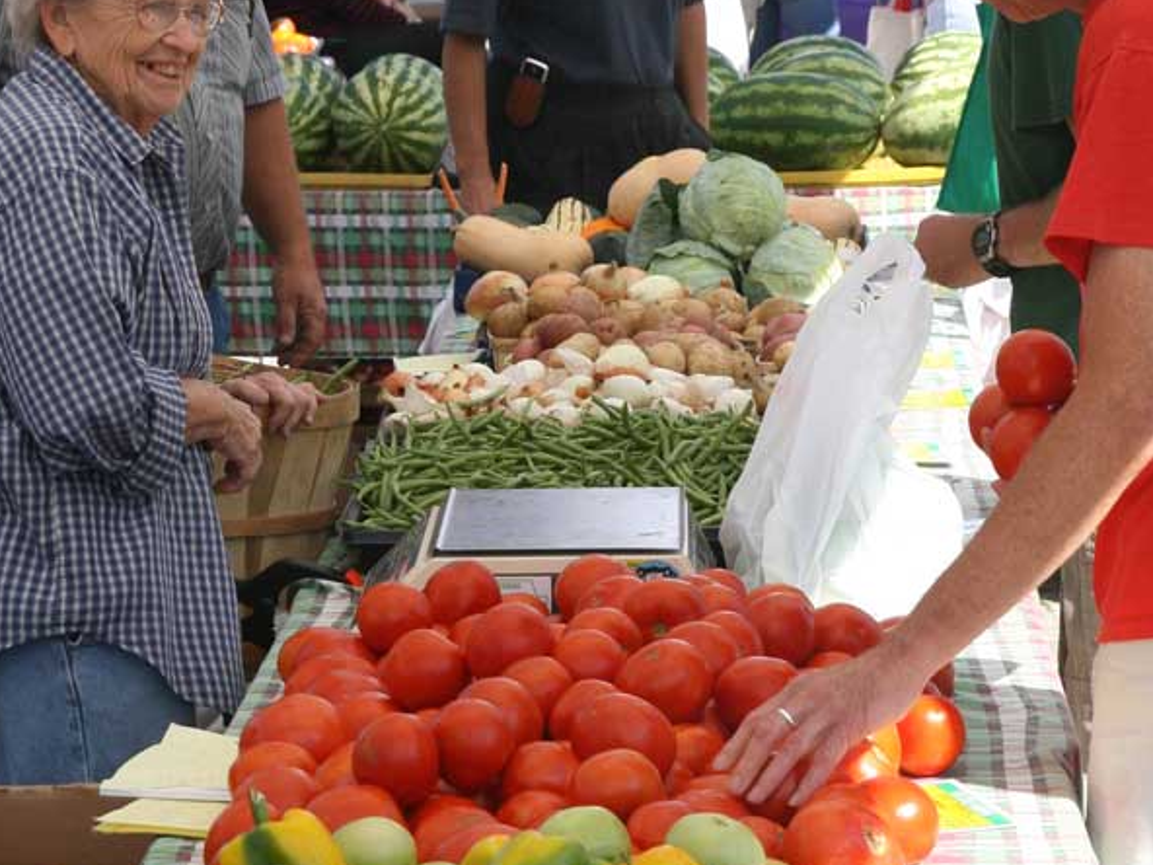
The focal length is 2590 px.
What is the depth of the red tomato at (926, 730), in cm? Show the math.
Edge pixels: (931, 692), (931, 778)
Actual size ≈ 9.8 cm
Apparent size = 778 - 692 = 86 px
Distance = focal length * actual size / apparent size = 2590 * 9.8 / 86 = 295.1 cm
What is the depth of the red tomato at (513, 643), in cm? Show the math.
Edge pixels: (464, 655), (547, 617)
Actual size ≈ 10.1 cm
Apparent size = sqrt((547 - 464)^2 + (655 - 617)^2) = 91 px
Distance = focal length * actual size / apparent size = 2590 * 10.1 / 91 = 287.5 cm
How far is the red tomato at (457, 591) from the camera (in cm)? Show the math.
Edge pixels: (428, 609), (493, 575)
Actual size ≈ 8.7 cm
Apparent size = sqrt((493 - 428)^2 + (609 - 575)^2) = 73 px
Distance = focal length * actual size / apparent size = 2590 * 8.7 / 73 = 308.7 cm
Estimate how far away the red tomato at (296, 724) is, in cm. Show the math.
Edge pixels: (240, 736), (342, 736)
Actual size ≈ 10.4 cm
Apparent size = 342 - 240 = 102 px
Distance = focal length * actual size / apparent size = 2590 * 10.4 / 102 = 264.1 cm
